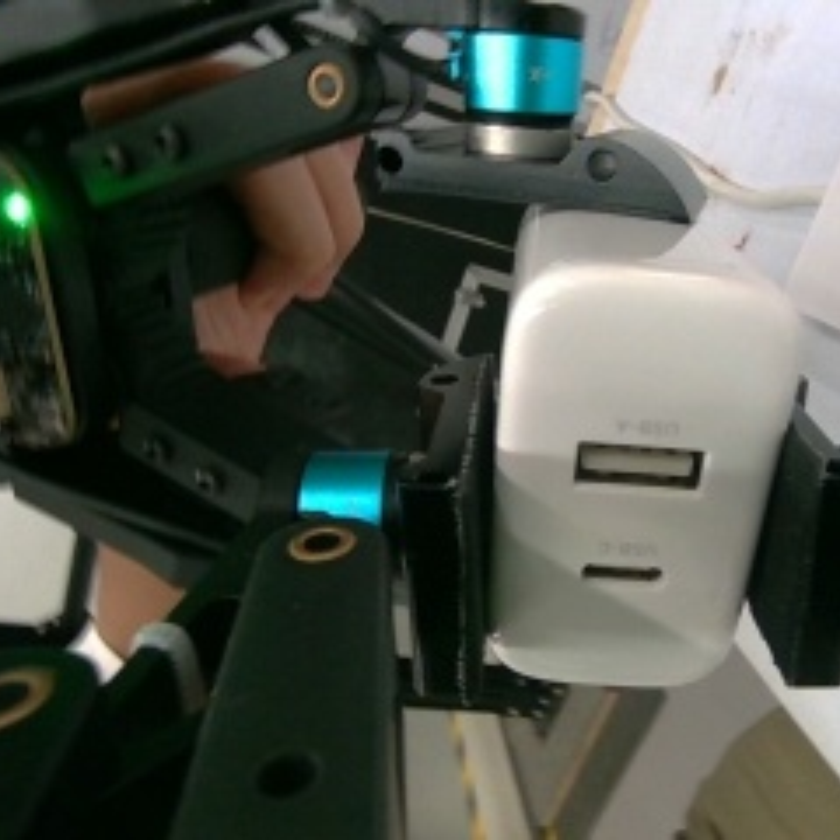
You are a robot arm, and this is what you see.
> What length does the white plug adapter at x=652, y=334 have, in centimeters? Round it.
I'd put the white plug adapter at x=652, y=334 at 6 cm.
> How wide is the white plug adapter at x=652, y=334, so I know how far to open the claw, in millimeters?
Probably around 32 mm.
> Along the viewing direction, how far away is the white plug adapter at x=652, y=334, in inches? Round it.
Depth: 3 in.
